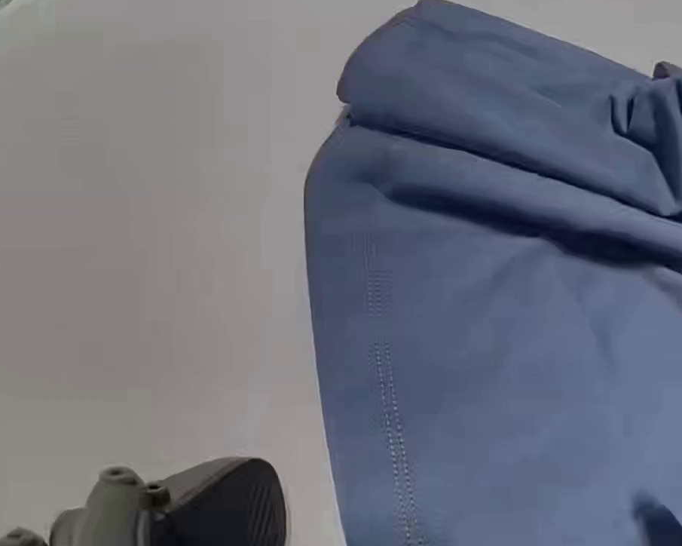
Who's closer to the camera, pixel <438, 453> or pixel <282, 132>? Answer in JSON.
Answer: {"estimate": "pixel <438, 453>"}
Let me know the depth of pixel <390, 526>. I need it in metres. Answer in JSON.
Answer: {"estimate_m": 0.102}
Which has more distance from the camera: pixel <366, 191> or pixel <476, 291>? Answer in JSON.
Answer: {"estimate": "pixel <366, 191>"}
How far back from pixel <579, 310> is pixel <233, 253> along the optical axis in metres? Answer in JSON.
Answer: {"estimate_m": 0.027}
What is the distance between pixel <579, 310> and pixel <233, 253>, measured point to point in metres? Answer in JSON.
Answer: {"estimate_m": 0.121}
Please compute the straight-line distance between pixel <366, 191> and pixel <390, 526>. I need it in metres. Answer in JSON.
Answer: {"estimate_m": 0.113}
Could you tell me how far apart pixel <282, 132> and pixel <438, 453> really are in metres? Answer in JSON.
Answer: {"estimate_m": 0.143}
